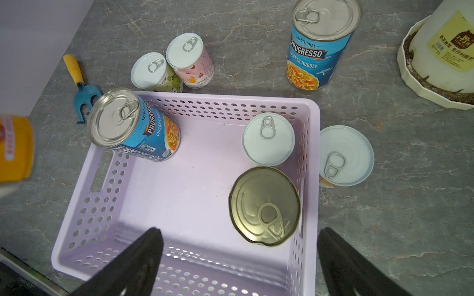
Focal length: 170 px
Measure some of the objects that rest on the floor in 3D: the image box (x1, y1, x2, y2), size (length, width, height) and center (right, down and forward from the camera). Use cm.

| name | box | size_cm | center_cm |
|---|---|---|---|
| small pink can | [166, 33, 214, 89] | [7.6, 7.1, 6.2] | [-8.8, -15.6, 33.3] |

